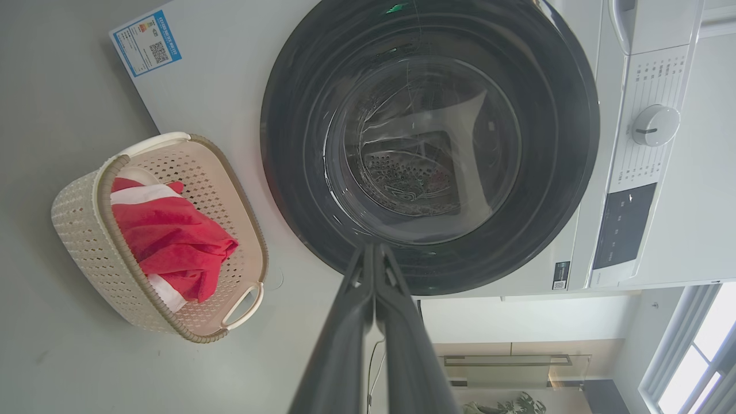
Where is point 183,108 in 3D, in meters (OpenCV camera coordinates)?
(-0.268, -0.135, 0.410)

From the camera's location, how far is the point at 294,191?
42.4cm

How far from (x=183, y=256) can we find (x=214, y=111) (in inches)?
8.22

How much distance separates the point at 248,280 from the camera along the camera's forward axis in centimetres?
46.5

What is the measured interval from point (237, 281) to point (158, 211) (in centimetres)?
17.4

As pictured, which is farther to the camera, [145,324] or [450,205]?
[450,205]

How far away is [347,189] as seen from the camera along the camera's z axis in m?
0.475

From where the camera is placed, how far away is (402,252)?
45.8 centimetres

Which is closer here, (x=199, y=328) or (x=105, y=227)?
(x=105, y=227)

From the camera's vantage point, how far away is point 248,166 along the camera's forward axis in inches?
17.42

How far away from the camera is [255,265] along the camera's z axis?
1.573 feet

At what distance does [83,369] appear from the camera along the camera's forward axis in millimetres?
337

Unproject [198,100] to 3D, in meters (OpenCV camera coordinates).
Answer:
(-0.241, -0.143, 0.403)

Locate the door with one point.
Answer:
(429, 143)

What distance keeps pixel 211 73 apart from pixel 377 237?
13.36 inches

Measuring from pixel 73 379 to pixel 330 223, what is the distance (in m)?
0.372

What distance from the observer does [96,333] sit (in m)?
0.358

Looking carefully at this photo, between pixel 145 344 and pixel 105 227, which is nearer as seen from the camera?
pixel 105 227
